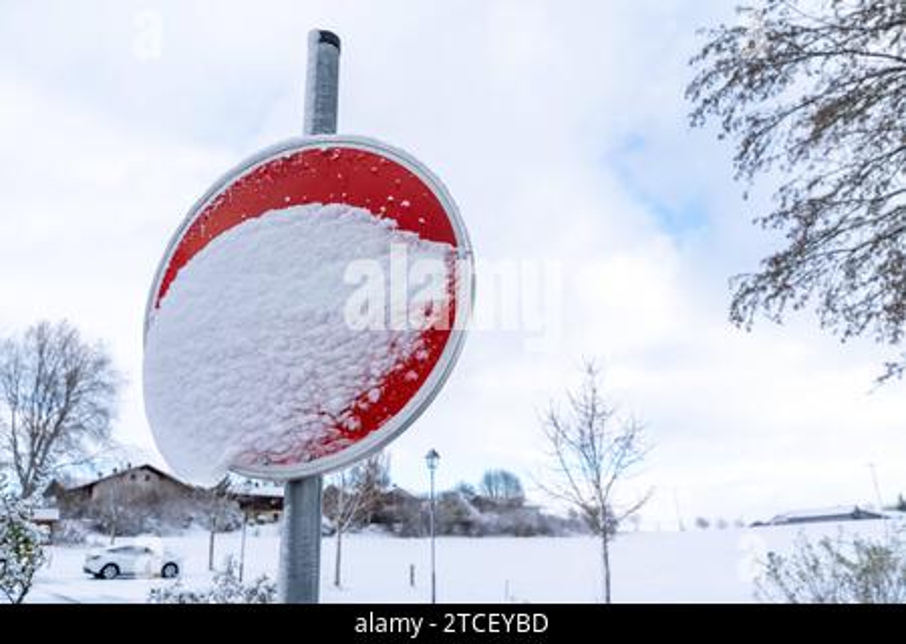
1. how wide the round traffic sign located at [305, 312] is?
(A) 79cm (B) 53cm (C) 117cm (D) 173cm
B
2. how far is the gray pole located at [311, 490] from the round traffic sign located at [305, 312] in real life
(A) 51cm (B) 30cm (C) 88cm
B
3. Compute the depth of the round traffic sign located at [305, 312] in camera coordinates.
(A) 63cm (B) 135cm
B
4. Please report the distance between the lens and the gray pole located at [311, 490].
(A) 130cm (B) 74cm
A
